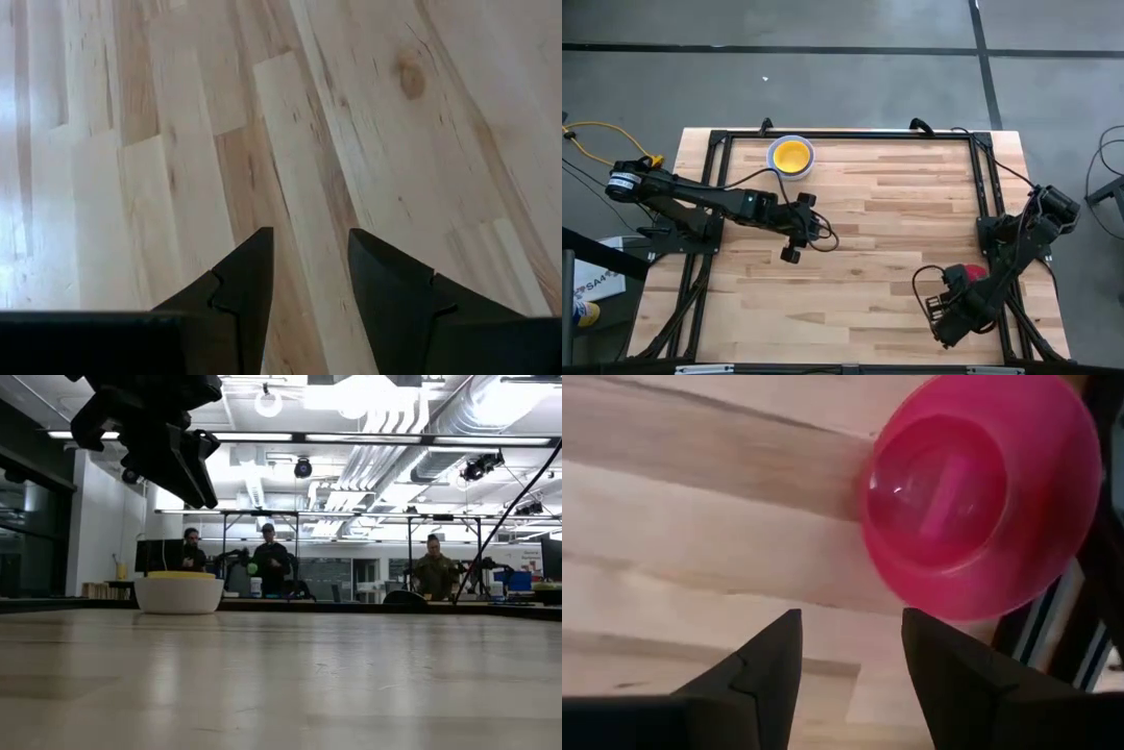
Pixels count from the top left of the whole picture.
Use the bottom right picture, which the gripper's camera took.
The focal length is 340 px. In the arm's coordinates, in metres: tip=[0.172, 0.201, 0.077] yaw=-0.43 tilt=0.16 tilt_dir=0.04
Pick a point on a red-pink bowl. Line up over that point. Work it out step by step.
Red-pink bowl: at (980, 489)
Spot straight below the gripper: (817, 551)
Error right in the image ≈ 0.096 m
Error up in the image ≈ 0.034 m
Image right, in the arm's axes = (cos(yaw), sin(yaw)) = (cos(-0.43), sin(-0.43)) = (0.909, -0.417)
Image up, in the arm's axes = (-sin(yaw), cos(yaw)) = (0.417, 0.909)
Move = error right × image right + error up × image up = 0.096 × (0.909, -0.417) + 0.034 × (0.417, 0.909) = (0.101, -0.009) m
New position = tip + move = (0.172, 0.201) + (0.101, -0.009) = (0.273, 0.192) m
Length of the move = √(0.101² + (-0.009)²) = 0.101 m
Lined up before the move (within 0.02 m)? 0.101 ≥ 0.02, so no
